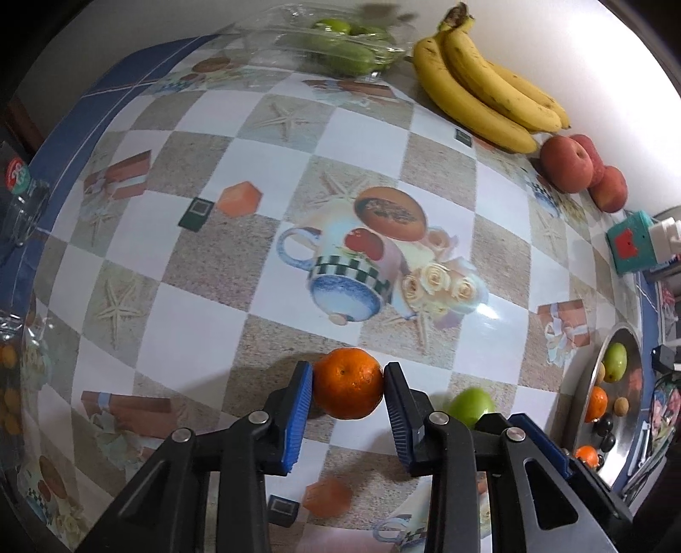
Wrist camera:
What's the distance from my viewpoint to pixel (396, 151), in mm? Its depth is about 180 mm.
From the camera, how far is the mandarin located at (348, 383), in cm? 11.5 cm from the camera.
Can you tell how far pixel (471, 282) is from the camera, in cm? 16.9 cm, roughly.
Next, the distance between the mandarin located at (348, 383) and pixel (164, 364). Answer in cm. approx 11.3 cm
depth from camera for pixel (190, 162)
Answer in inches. Somewhere near 6.1 in.
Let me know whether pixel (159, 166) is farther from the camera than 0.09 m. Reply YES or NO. YES.
